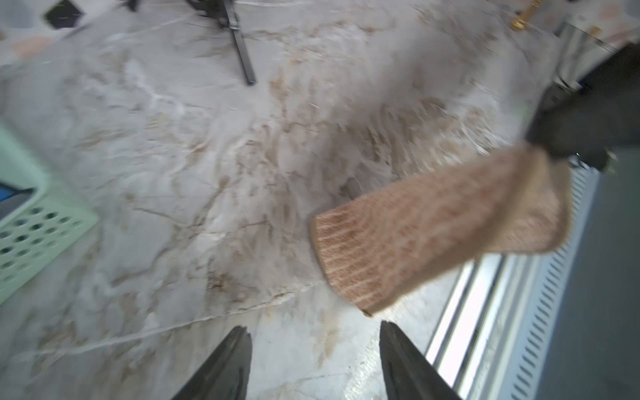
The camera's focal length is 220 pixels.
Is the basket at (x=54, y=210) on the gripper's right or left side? left
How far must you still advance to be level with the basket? approx. 5.3 inches
